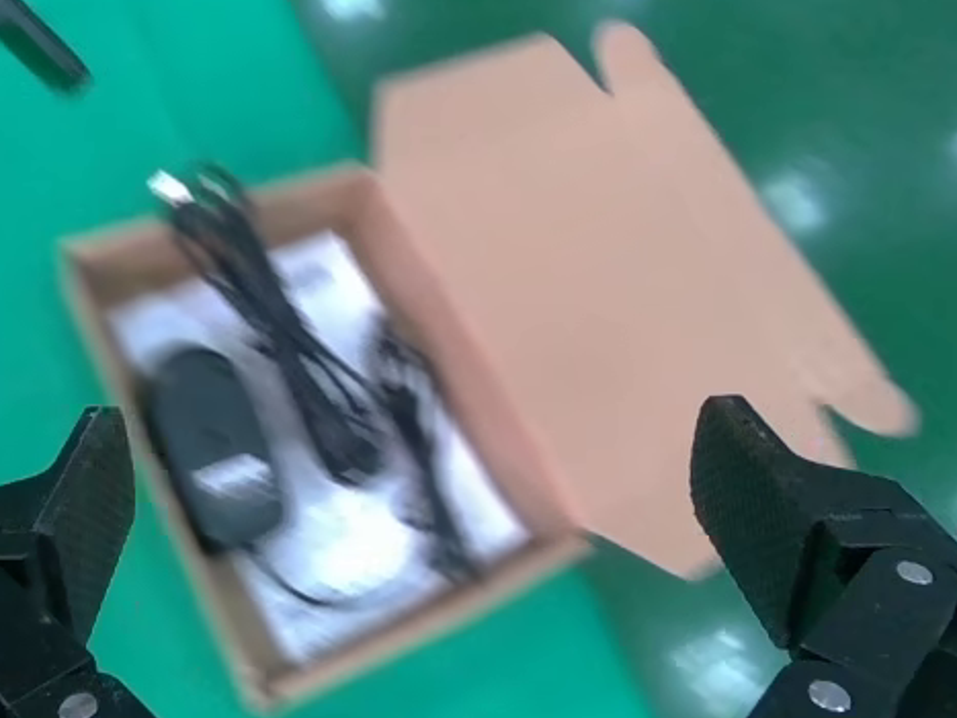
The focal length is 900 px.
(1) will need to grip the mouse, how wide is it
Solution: 5.2 cm
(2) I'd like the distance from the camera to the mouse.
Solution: 45.6 cm
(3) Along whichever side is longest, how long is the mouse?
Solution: 10.8 cm
